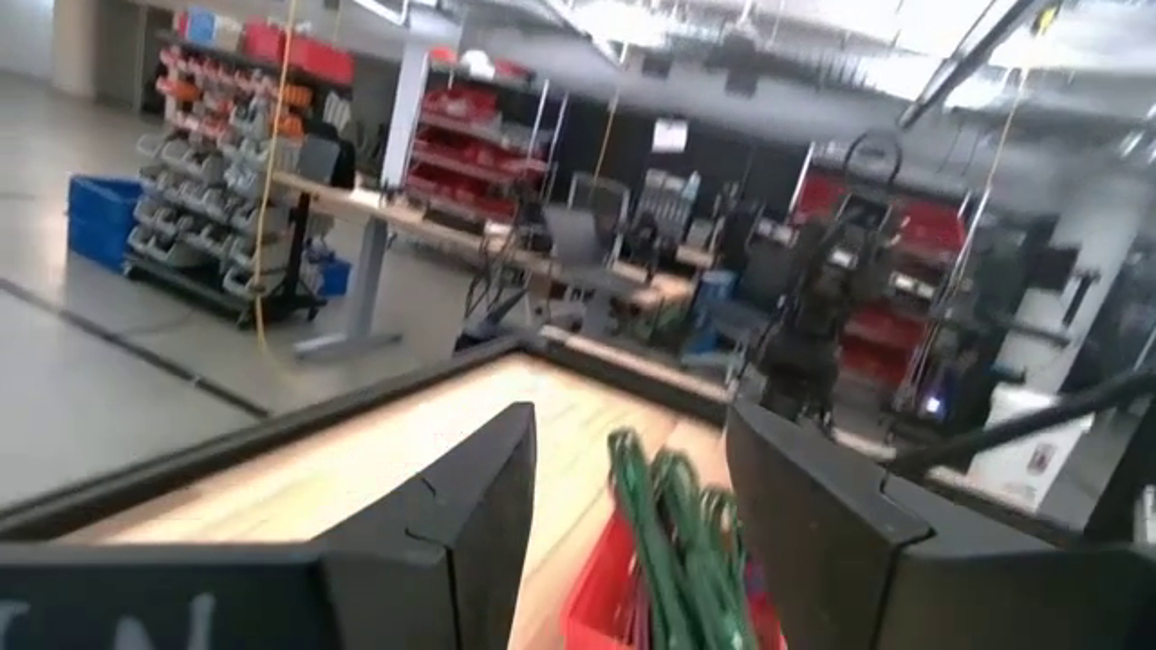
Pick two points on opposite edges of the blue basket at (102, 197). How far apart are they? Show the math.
True size ≈ 45.3 cm
Edges: (88, 257), (107, 178)
Size in the image = √((107 − 88)² + (257 − 178)²) = 81 px
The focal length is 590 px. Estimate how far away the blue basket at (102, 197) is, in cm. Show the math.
Depth = focal length × true size ÷ size in the image = 590 × 45.3 ÷ 81 = 330.0 cm
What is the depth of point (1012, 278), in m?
3.616
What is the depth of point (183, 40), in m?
2.914
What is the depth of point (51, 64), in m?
4.981
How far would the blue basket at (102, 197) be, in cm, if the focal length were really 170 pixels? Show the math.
Depth = focal length × true size ÷ size in the image = 170 × 45.3 ÷ 81 = 95.1 cm
